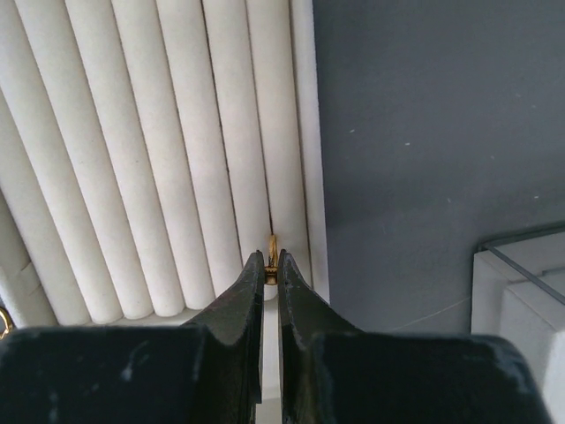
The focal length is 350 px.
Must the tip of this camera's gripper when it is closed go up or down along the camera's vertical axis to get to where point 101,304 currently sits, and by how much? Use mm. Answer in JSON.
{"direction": "down", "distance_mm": 21}

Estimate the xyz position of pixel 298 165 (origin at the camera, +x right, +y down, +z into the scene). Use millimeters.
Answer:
(7, -21, 147)

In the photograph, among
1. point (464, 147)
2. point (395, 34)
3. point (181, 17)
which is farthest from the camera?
point (464, 147)

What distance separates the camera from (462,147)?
16.4 cm

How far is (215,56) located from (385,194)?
99 millimetres

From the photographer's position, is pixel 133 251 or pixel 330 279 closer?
pixel 133 251

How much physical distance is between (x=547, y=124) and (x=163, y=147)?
17.8 centimetres

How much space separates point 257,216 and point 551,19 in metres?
0.152

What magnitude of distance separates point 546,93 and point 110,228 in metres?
0.207

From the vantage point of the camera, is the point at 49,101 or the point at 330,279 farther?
the point at 330,279

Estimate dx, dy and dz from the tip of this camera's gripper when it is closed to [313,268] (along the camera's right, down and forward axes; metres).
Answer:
(0.018, 0.004, 0.008)

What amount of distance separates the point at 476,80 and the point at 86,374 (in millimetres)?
177

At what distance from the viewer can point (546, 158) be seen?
0.171 meters

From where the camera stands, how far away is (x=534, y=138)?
0.166m

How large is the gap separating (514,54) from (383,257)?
0.361 feet

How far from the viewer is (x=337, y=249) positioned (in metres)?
0.178

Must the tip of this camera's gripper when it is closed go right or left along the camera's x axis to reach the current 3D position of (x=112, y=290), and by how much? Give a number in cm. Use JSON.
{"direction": "left", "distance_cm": 7.5}

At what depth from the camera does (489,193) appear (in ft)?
0.575

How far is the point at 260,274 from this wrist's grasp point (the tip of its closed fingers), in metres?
0.033

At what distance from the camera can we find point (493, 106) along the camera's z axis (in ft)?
0.519

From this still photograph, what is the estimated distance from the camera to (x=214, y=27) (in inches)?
4.86

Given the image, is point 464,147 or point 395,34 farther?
point 464,147

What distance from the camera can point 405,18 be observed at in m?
0.140

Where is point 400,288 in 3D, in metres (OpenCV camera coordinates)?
(0.066, 0.041, 0.192)

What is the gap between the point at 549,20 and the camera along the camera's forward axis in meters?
0.147

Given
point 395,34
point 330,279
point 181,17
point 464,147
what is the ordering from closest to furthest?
point 181,17
point 395,34
point 464,147
point 330,279

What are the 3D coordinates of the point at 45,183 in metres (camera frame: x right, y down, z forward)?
(-0.097, -0.013, 0.140)
